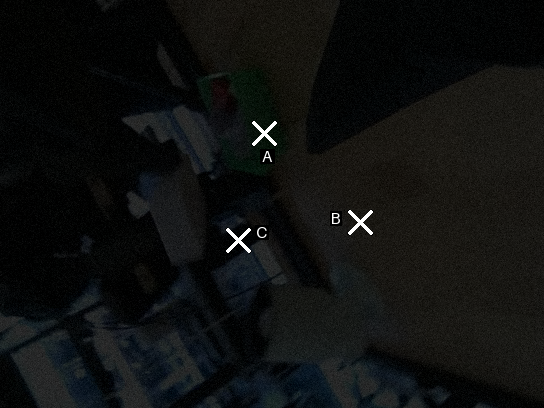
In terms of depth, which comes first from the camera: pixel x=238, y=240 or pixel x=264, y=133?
pixel x=264, y=133
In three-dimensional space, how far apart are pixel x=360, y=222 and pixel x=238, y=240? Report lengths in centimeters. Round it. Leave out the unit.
59
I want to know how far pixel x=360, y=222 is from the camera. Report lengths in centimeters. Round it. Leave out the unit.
50
